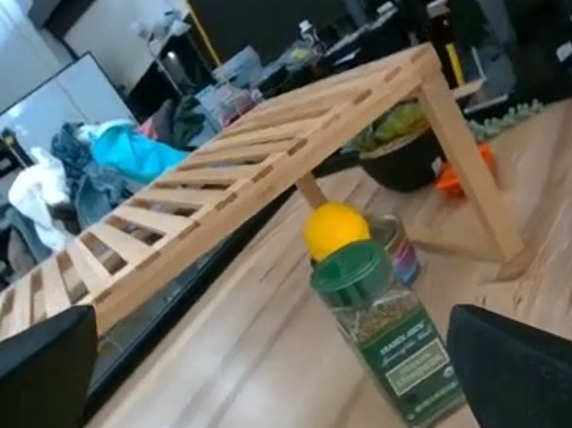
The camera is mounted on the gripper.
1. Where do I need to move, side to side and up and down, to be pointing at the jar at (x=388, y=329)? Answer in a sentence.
In the plane at right angles to the fingers, the tool must move to align with the jar at (x=388, y=329) by 74 mm to the right and 80 mm down.
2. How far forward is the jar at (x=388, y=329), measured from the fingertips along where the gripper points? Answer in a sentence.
The along-axis distance from the fingertips to the jar at (x=388, y=329) works out to 139 mm.
